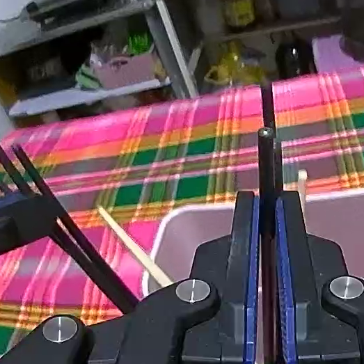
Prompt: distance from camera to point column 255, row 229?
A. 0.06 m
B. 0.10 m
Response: B

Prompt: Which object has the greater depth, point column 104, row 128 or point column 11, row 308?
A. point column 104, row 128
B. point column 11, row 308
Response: A

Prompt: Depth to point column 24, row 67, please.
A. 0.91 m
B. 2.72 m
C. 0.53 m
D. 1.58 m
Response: D

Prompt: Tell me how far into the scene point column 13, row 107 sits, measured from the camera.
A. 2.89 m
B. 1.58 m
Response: B

